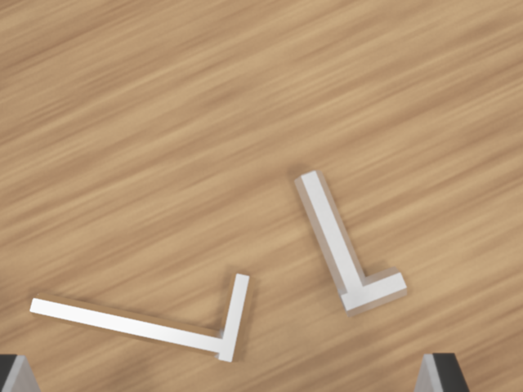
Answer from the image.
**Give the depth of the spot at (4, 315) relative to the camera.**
Maybe 17.1 centimeters.

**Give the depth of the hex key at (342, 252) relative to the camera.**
Maybe 16.0 centimeters.

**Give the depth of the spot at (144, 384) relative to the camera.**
Maybe 16.5 centimeters.

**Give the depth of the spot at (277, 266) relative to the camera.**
Maybe 16.9 centimeters.

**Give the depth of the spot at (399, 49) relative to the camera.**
Maybe 17.9 centimeters.

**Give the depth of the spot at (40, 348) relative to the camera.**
Maybe 16.9 centimeters.

